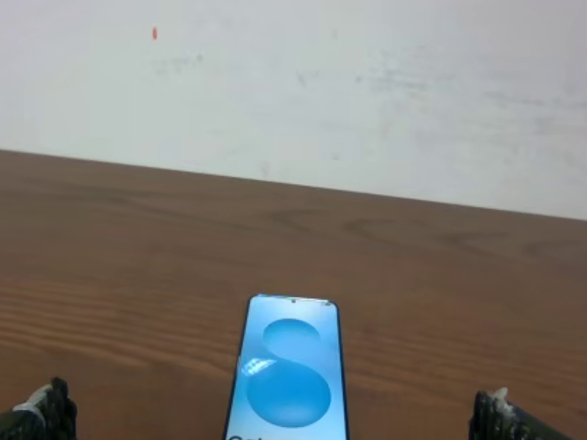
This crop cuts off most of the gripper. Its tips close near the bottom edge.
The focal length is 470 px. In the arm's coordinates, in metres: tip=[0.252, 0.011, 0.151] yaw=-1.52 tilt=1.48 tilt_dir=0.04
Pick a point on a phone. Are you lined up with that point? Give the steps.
Phone: at (287, 386)
Where the gripper would land if lowered straight down: below the picture
Error right in the picture ≈ 0.022 m
Error up in the picture ≈ 0.155 m
Picture right, in the arm's axes = (cos(yaw), sin(yaw)) = (cos(-1.52), sin(-1.52)) = (0.051, -0.999)
Picture up, in the arm's axes = (-sin(yaw), cos(yaw)) = (0.999, 0.051)
Move = error right * picture right + error up * picture up = 0.022 * (0.051, -0.999) + 0.155 * (0.999, 0.051) = (0.156, -0.014) m
Goal = tip + move = (0.252, 0.011) + (0.156, -0.014) = (0.408, -0.003) m
Distance to move = sqrt(0.156^2 + (-0.014)^2) = 0.157 m
Lined up (within 0.02 m)? 0.157 >= 0.02, so no
